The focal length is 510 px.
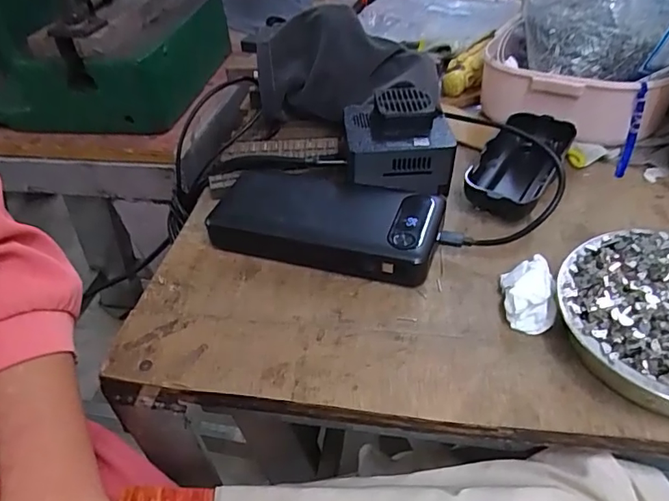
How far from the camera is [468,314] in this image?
305 mm

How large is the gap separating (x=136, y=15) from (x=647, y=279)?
577 millimetres

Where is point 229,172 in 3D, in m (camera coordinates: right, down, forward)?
(-0.085, -0.062, 0.412)

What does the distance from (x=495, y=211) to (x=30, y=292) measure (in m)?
0.303

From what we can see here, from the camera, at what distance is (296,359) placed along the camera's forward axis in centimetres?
28.9

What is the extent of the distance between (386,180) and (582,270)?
0.480 feet

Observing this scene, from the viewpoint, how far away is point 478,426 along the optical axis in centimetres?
25.3

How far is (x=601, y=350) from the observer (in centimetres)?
25.0

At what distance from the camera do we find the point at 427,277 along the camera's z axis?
32.9cm

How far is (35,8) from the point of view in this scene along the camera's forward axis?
54.4cm

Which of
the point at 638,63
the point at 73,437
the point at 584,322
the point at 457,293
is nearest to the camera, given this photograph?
the point at 73,437

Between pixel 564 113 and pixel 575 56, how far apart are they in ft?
0.139

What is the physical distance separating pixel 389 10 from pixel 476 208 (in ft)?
0.980

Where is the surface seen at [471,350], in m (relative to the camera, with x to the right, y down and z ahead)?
(0.077, 0.056, 0.286)

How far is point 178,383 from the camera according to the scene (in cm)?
28.1

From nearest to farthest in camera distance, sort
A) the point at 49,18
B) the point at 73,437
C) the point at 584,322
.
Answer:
the point at 73,437
the point at 584,322
the point at 49,18

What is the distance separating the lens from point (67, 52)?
1.784ft

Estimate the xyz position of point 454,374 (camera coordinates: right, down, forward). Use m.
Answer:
(0.064, 0.068, 0.276)

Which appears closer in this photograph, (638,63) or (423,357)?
(423,357)

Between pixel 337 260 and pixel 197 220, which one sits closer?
pixel 337 260

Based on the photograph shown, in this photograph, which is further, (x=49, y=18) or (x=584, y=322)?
(x=49, y=18)

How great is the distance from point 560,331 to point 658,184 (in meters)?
0.180

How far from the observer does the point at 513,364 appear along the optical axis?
27.7 centimetres
